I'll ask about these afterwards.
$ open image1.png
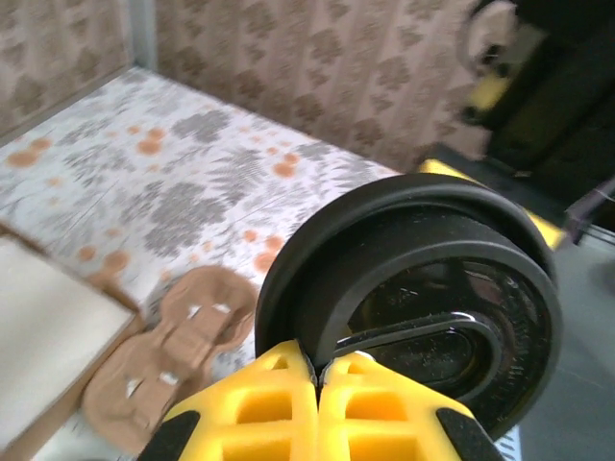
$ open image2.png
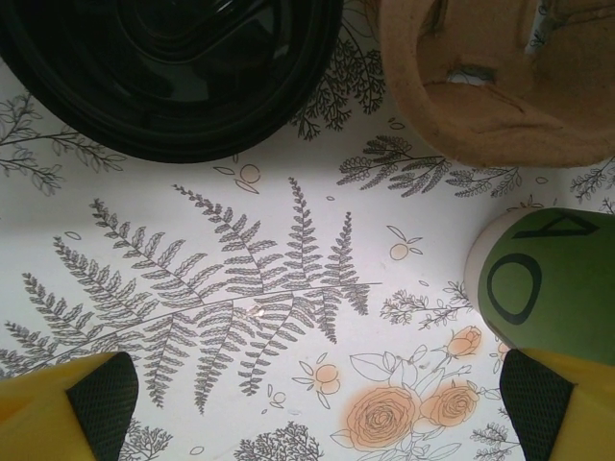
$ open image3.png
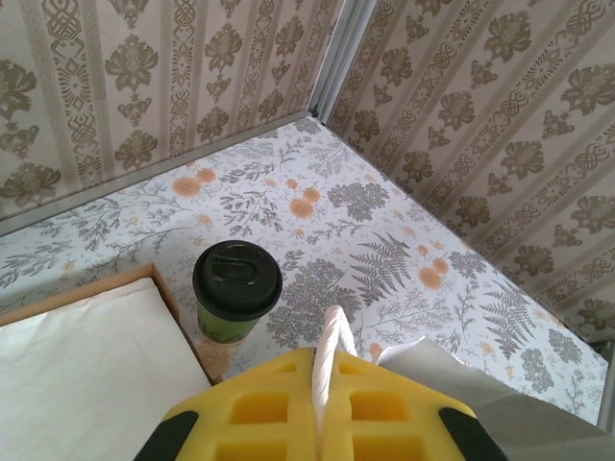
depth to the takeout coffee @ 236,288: 14 inches
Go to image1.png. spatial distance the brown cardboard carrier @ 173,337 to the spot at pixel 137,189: 11 inches
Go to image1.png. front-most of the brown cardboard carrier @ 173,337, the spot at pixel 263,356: The spot at pixel 263,356
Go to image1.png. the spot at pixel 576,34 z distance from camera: 5 inches
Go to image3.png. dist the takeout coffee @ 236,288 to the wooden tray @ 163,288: 4 inches
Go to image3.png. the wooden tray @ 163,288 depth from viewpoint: 16 inches
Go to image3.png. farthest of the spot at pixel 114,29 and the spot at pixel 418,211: The spot at pixel 418,211
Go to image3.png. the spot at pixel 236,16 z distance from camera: 21 inches
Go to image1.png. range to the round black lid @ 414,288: 3 inches
